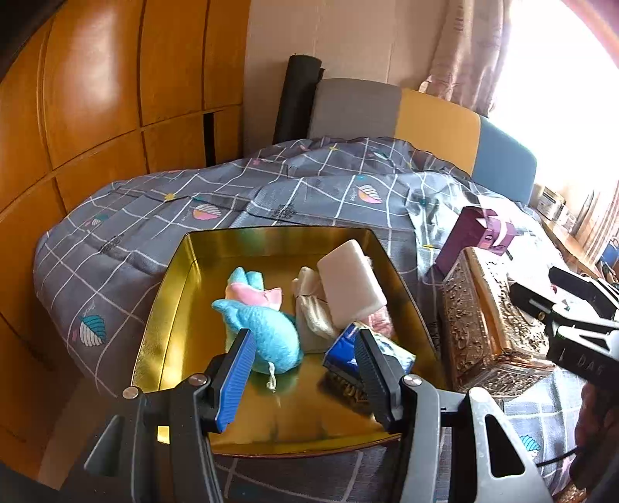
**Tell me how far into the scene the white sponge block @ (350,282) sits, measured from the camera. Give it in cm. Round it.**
roughly 25 centimetres

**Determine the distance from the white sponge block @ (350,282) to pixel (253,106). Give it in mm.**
roughly 1396 millimetres

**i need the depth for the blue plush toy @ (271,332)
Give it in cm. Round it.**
roughly 19 centimetres

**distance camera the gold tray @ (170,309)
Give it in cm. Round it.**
roughly 26 centimetres

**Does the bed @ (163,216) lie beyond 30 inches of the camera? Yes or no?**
no

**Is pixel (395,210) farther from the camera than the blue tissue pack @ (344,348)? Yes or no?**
yes

